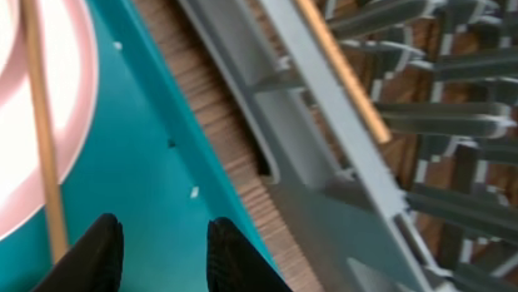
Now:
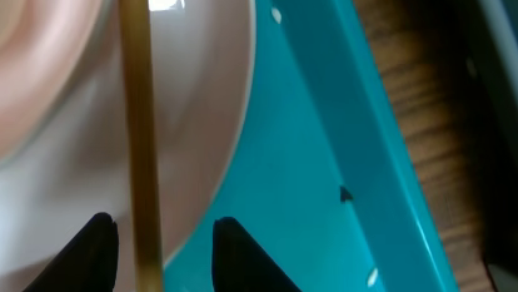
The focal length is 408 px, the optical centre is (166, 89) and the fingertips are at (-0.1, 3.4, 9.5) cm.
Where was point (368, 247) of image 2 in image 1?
[189, 173]
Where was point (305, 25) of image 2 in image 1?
[133, 51]
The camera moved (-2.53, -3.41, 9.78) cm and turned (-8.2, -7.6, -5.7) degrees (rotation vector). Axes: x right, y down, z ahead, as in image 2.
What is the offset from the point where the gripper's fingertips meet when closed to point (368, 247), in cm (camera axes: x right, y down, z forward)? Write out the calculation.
Same point in image 1: (189, 173)
Lens distortion: small
With the camera's turn undone = (189, 173) rotated by (8.2, 7.6, 5.7) degrees = (237, 119)
Parallax in x = 237 − 368 = -131 px
Pixels from centre = 237 − 166 = 71 px
Depth = (focal length × move right − pixels from centre × move ahead) / parallax = (408 × (-2.53) − 71 × 9.78) / (-131) = (-1032.24 − 694.38) / (-131) = -1726.62 / (-131) = 13.2 cm
Right of the camera = (x − centre x) × depth / focal length = (368 − 166) × 13.2 / 408 = 6.5 cm
Down from the camera = (y − centre y) × depth / focal length = (247 − 89) × 13.2 / 408 = 5.1 cm
From the fingertips = (right, down, depth) − fingertips = (6.5, 5.1, 13.2) − (-0.1, 3.4, 9.5) = (6.6, 1.7, 3.7) cm
Would closing now pinch that exact spot? no
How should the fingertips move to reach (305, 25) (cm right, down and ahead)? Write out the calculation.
Same point in image 1: (133, 51)
Lens distortion: small
With the camera's turn undone = (133, 51) rotated by (8.2, 7.6, 5.7) degrees = (194, -9)
Parallax in x = 194 − 305 = -111 px
Pixels from centre = 194 − 166 = 28 px
Depth = (focal length × move right − pixels from centre × move ahead) / parallax = (408 × (-2.53) − 28 × 9.78) / (-111) = (-1032.24 − 273.84) / (-111) = -1306.08 / (-111) = 11.8 cm
Right of the camera = (x − centre x) × depth / focal length = (305 − 166) × 11.8 / 408 = 4.0 cm
Down from the camera = (y − centre y) × depth / focal length = (25 − 89) × 11.8 / 408 = -1.9 cm
From the fingertips = (right, down, depth) − fingertips = (4.0, -1.9, 11.8) − (-0.1, 3.4, 9.5) = (4.1, -5.3, 2.3) cm
Would closing now pinch that exact spot? no
